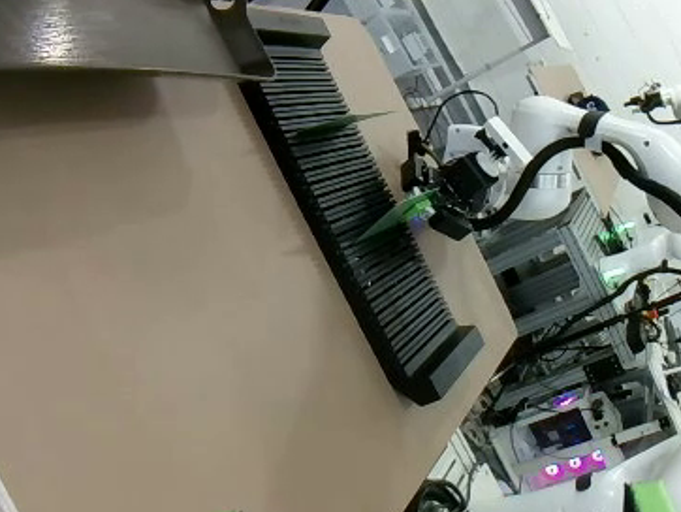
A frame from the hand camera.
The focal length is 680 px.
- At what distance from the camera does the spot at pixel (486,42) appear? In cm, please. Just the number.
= 288.9
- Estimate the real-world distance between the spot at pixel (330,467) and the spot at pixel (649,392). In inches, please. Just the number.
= 80.3
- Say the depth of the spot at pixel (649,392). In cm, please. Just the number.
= 226.8
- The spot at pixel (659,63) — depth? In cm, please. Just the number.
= 284.3
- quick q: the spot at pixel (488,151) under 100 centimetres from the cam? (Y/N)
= Y.
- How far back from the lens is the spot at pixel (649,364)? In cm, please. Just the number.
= 219.7
